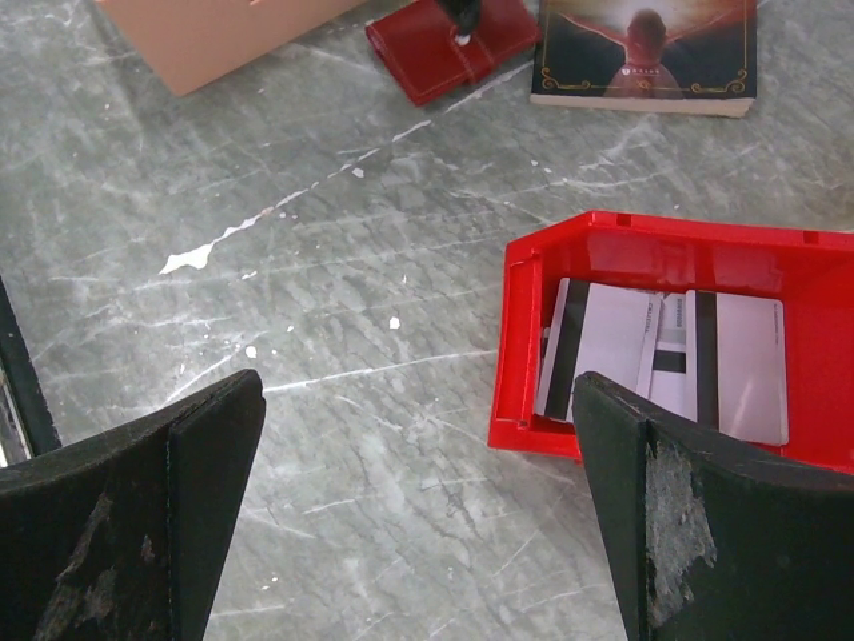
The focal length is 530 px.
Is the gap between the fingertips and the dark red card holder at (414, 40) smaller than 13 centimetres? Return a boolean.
false
